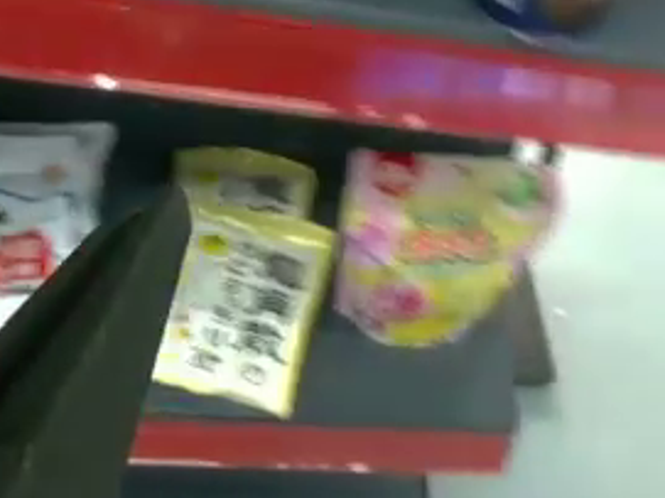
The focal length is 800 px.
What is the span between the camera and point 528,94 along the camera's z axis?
1.131 feet

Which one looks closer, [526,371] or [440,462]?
[440,462]

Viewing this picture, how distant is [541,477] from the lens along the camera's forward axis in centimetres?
120.8

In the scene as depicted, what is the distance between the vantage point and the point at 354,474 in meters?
1.07

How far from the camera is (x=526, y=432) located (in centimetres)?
124.1

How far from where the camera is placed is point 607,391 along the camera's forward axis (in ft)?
4.26

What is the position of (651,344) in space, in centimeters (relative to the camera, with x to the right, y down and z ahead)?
(56.0, 16.9, 135.7)

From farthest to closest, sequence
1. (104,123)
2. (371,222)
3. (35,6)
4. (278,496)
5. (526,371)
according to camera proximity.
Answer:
(526,371) → (278,496) → (104,123) → (371,222) → (35,6)

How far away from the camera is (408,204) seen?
2.025 feet

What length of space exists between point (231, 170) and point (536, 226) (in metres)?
0.31

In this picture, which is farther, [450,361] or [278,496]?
[278,496]

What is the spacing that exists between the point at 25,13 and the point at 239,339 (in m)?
0.41

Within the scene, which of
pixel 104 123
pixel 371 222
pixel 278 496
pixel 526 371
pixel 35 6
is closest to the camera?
pixel 35 6

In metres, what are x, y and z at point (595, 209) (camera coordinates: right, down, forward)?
(0.505, -0.074, 1.496)

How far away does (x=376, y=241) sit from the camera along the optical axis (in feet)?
2.11

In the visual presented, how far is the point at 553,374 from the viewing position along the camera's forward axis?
1.29 meters

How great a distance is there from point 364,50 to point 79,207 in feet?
1.53

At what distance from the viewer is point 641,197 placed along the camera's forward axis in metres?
1.53

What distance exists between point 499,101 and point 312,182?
46.7 cm

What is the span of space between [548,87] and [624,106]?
0.125 feet

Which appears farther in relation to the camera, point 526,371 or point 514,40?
point 526,371

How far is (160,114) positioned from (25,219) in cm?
17.0

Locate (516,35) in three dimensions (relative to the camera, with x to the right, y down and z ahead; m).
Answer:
(0.079, -0.091, 0.336)
